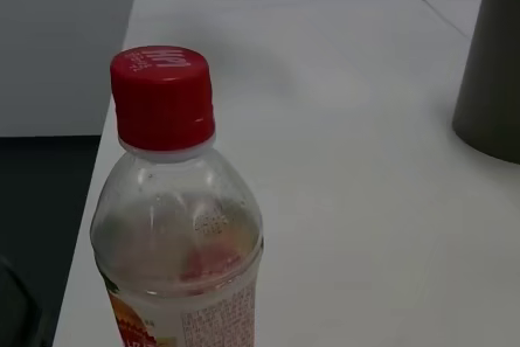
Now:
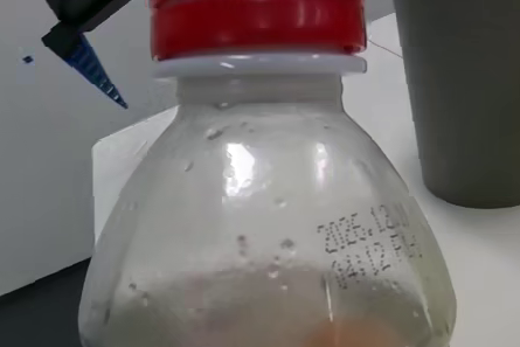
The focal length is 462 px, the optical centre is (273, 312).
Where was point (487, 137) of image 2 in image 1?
out of view
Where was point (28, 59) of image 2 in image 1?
out of view
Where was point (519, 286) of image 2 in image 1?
[511, 219]
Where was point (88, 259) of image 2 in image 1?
[70, 136]
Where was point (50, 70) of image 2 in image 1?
out of view
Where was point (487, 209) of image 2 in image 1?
[501, 160]
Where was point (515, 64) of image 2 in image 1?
out of view
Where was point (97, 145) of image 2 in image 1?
out of view
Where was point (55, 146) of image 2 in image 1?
[81, 1]
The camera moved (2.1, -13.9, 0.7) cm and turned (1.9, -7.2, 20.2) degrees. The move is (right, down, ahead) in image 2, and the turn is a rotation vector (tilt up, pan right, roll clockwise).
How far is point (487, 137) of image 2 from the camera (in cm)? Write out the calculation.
Same point in image 1: out of view, so can't triangulate
Estimated depth ≈ 42.4 cm
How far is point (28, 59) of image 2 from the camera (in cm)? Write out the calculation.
Same point in image 1: out of view, so can't triangulate
Estimated depth ≈ 138.2 cm
